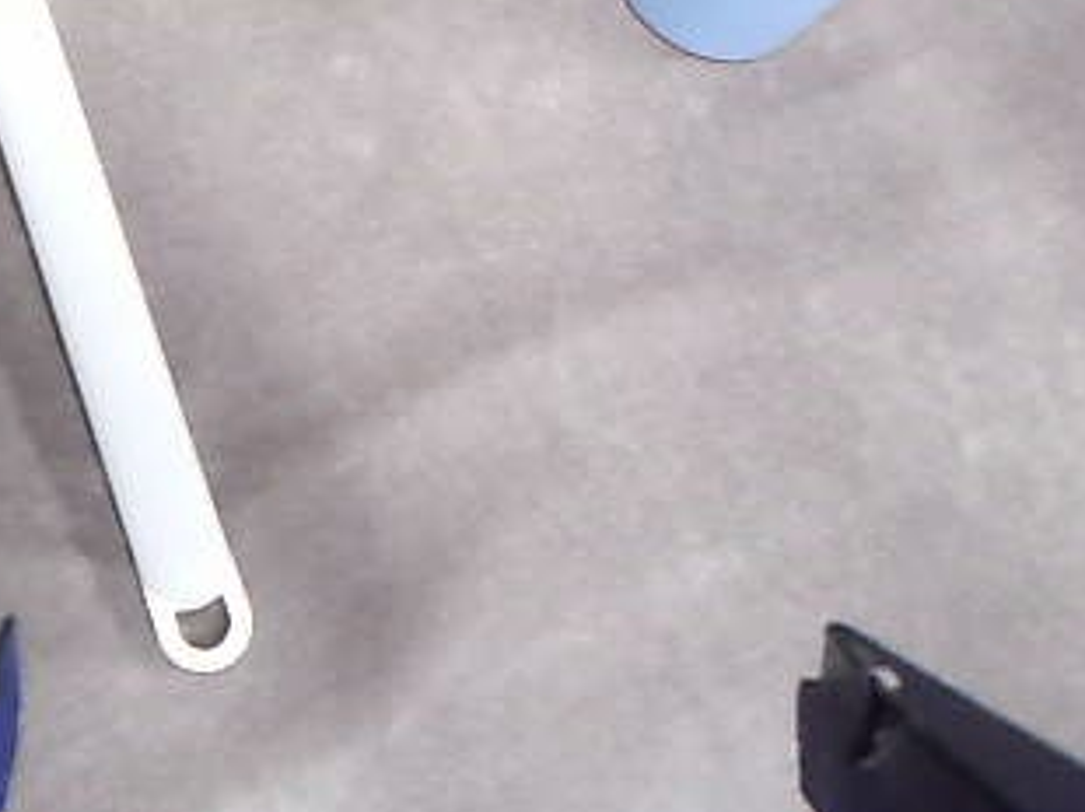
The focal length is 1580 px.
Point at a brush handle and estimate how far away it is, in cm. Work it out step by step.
Location: (187, 568)
Endpoints: (59, 312), (139, 286)
Size in the image = √((139 − 59)² + (312 − 286)²) = 84 px
Physical size ≈ 1.7 cm
Depth = focal length × physical size / size in the image = 1580 × 1.7 / 84 = 32.0 cm
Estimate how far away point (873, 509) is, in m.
0.375
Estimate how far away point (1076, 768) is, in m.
0.086
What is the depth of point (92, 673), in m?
0.318
